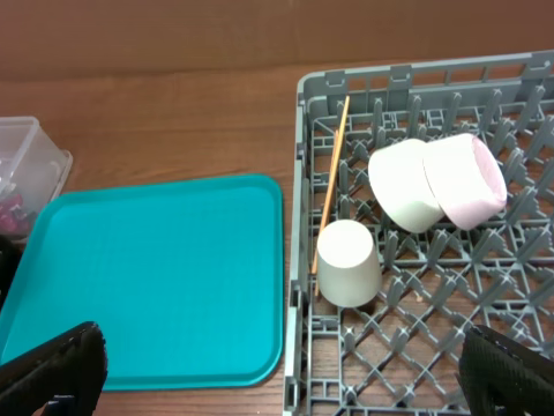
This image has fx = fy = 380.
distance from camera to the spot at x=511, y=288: 43.5cm
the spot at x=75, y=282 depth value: 55.8cm
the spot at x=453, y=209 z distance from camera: 41.3cm
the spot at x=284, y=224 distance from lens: 54.8cm
